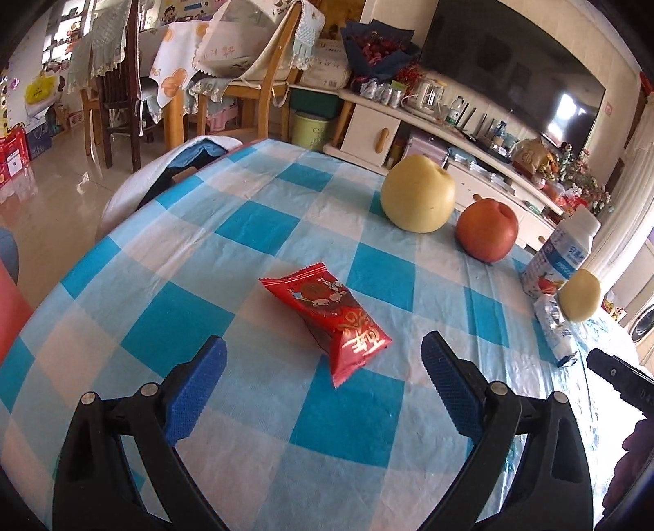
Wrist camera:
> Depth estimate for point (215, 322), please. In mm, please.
137
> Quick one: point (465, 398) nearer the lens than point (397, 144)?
Yes
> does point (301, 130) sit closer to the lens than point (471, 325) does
No
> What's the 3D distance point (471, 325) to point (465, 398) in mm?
140
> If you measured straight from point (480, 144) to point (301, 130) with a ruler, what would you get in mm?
1014
